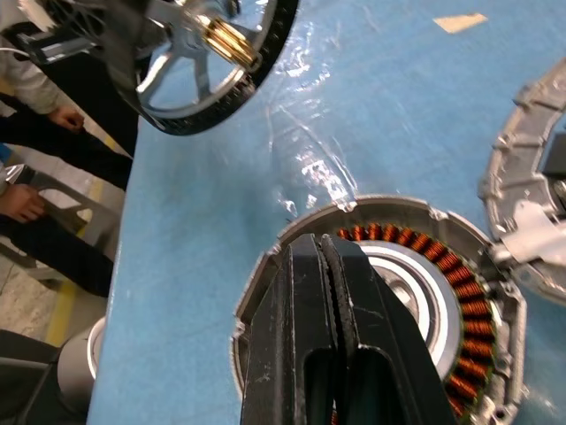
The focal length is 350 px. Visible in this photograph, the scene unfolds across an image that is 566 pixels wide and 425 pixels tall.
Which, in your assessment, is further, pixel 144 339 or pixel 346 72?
pixel 346 72

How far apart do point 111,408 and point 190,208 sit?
0.113 meters

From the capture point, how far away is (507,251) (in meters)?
0.100

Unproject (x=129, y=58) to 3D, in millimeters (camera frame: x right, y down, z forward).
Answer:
(-48, -50, 111)

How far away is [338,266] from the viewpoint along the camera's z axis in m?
0.074

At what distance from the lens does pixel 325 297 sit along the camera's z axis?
2.63 inches

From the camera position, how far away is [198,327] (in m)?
0.166

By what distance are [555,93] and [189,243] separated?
175mm

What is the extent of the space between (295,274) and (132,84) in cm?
8.8

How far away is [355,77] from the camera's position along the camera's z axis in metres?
0.232

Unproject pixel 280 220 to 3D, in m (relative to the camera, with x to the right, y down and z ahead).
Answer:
(0.001, 0.004, 0.185)

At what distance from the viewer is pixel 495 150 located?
0.112 metres

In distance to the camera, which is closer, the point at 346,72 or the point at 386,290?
the point at 386,290

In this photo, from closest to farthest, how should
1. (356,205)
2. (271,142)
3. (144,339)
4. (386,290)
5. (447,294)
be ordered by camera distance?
(386,290) → (447,294) → (356,205) → (144,339) → (271,142)

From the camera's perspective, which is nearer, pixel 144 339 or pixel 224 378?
pixel 224 378

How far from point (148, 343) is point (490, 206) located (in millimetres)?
161

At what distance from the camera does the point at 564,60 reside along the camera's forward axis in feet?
0.343

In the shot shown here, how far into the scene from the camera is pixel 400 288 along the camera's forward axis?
11.8 centimetres

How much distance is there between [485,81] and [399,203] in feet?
0.357

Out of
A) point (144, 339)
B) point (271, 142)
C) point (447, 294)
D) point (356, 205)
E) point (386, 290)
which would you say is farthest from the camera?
point (271, 142)

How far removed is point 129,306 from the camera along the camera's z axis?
19.2 cm

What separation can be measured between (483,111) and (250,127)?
0.466 ft

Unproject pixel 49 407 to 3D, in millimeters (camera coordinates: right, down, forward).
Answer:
(-173, 147, 260)
